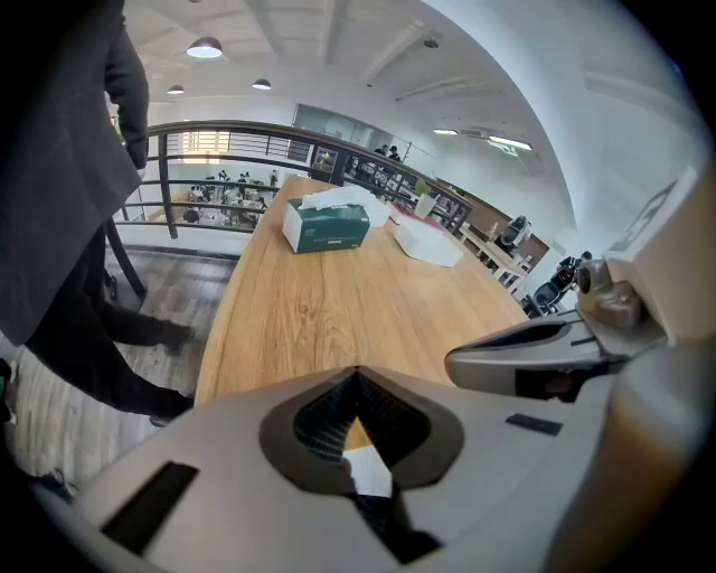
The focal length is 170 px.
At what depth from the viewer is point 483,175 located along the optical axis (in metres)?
3.969

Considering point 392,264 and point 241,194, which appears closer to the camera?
point 392,264

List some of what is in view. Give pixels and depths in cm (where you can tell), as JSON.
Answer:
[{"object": "pack", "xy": [326, 225], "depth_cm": 29.2}, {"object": "holder", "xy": [425, 241]}]

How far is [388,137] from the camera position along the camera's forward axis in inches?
181.38

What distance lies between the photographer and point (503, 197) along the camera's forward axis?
3.592 metres

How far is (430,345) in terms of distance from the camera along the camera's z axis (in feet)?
0.853

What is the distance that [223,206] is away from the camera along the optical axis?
984 mm

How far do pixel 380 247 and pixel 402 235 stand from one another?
0.333 feet

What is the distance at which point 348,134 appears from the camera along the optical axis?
14.889ft

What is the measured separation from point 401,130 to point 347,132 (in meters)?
1.808

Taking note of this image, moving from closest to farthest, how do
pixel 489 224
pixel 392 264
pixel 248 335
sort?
pixel 248 335, pixel 392 264, pixel 489 224

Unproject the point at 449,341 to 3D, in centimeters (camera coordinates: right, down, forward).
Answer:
(16.7, 10.5, 28.1)

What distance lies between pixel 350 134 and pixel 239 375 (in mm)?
6743

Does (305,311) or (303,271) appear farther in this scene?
(303,271)

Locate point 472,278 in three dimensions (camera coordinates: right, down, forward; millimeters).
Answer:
(425, -26, 559)

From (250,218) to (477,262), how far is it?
161.3cm

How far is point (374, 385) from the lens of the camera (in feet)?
0.273

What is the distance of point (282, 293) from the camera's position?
0.233 meters
